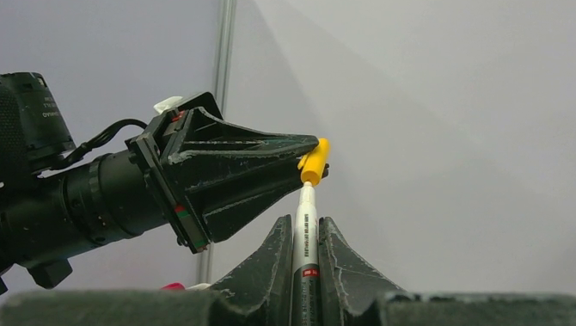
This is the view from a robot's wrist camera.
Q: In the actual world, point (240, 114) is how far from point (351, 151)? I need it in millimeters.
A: 346 millimeters
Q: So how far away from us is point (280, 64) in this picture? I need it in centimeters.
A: 97.1 centimeters
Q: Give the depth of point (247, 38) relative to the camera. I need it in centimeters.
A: 103.3 centimeters
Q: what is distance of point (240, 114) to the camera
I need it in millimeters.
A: 1039 millimeters
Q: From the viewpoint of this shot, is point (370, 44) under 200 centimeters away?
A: Yep
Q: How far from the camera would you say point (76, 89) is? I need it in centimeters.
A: 73.2 centimeters
